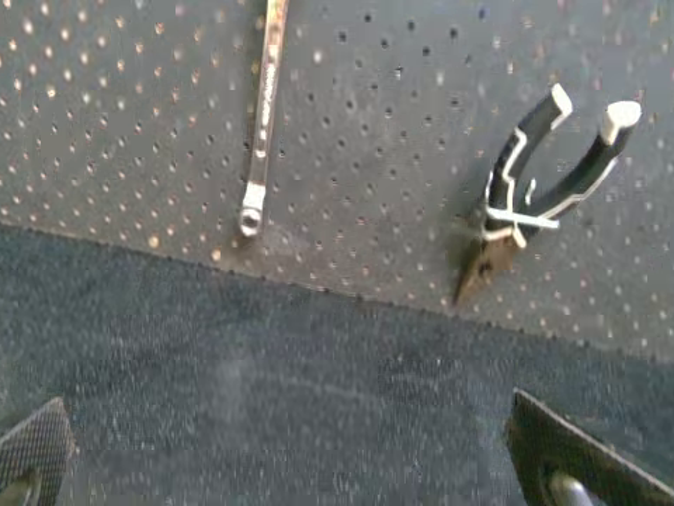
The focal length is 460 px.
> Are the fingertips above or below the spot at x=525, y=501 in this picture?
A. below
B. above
B. above
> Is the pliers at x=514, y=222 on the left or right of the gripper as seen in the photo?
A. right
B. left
A. right
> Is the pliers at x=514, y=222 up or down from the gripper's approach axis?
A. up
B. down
B. down
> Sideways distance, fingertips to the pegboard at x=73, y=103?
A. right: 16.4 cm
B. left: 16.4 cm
B. left: 16.4 cm
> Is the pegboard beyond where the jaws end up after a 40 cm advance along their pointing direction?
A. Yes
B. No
B. No
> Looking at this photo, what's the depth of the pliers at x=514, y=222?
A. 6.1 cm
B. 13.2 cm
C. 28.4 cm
C. 28.4 cm
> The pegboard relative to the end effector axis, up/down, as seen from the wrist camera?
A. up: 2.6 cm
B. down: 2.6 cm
A. up: 2.6 cm
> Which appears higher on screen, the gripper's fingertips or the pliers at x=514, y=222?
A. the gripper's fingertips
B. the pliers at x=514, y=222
B. the pliers at x=514, y=222
